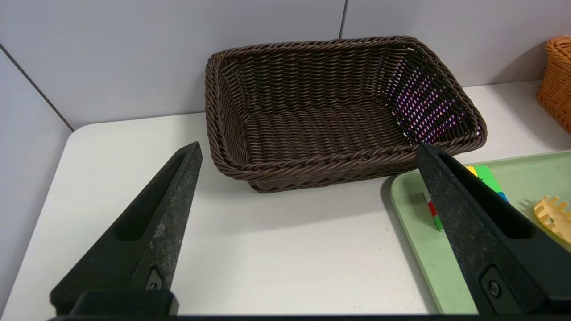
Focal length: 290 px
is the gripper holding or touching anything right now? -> No, there's nothing between the open black fingers.
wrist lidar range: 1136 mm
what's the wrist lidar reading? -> The wrist lidar reads 1136 mm.
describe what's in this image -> Two black gripper fingers are open over a white table with an empty dark brown woven basket, a green tray holding a few colourful items, and part of an orange-brown basket at the right edge.
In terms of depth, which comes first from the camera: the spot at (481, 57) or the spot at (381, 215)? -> The spot at (381, 215) sits closer.
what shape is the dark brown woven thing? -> Rectangular with rounded corners
